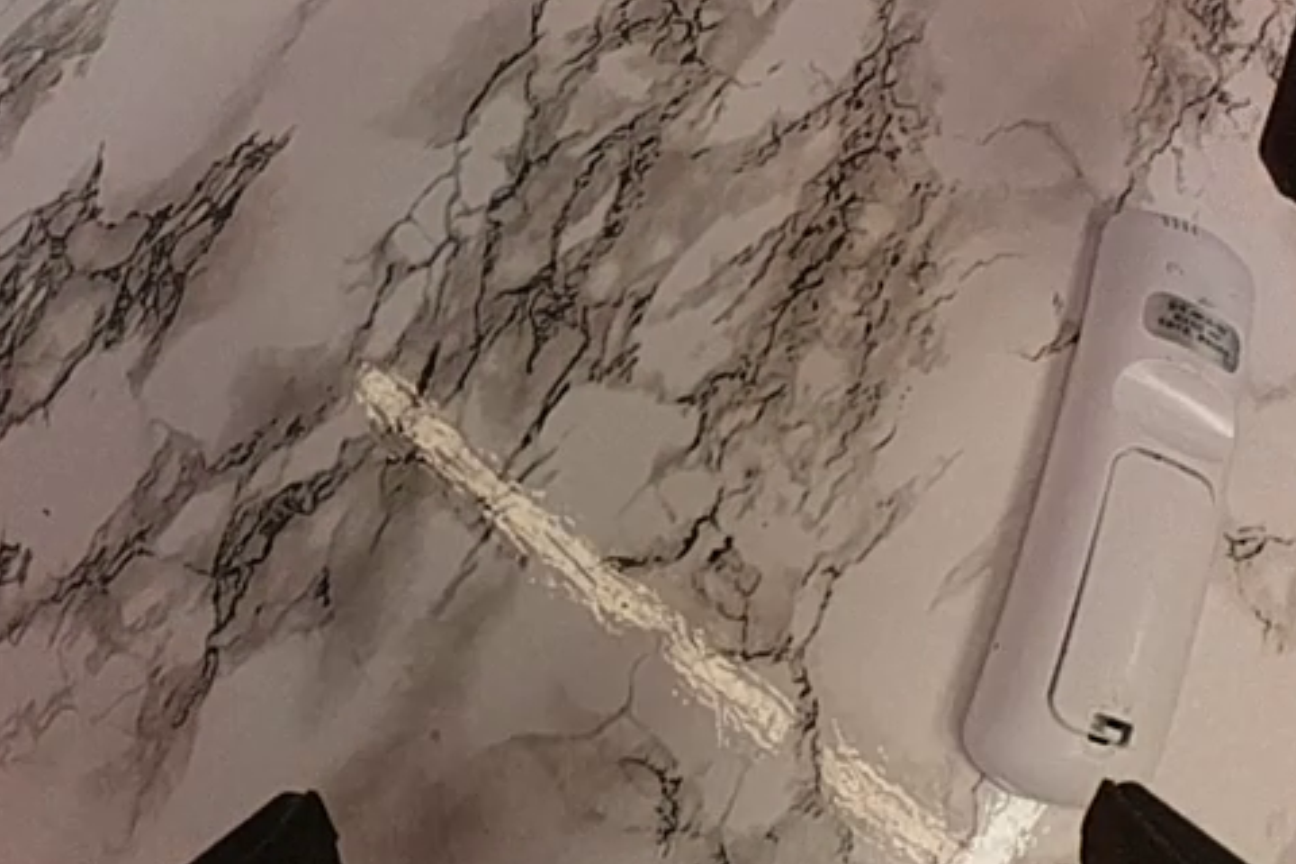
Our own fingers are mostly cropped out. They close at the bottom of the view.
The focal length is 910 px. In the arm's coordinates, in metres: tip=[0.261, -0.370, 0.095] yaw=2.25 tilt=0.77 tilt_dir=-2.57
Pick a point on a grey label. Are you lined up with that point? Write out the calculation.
Grey label: pixel (1183, 322)
Where the gripper would land if lowered straight down: (669, 784)
Gap right in the picture ≈ 0.116 m
Gap up in the picture ≈ 0.094 m
Picture right, in the arm's axes = (cos(yaw), sin(yaw)) = (cos(2.25), sin(2.25)) = (-0.628, 0.778)
Picture up, in the arm's axes = (-sin(yaw), cos(yaw)) = (-0.778, -0.628)
Move = gap right × picture right + gap up × picture up = 0.116 × (-0.628, 0.778) + 0.094 × (-0.778, -0.628) = (-0.146, 0.031) m
New position = tip + move = (0.261, -0.370) + (-0.146, 0.031) = (0.115, -0.339) m
Distance to move = √((-0.146)² + 0.031²) = 0.149 m
Lined up (within 0.02 m)? 0.149 ≥ 0.02, so no
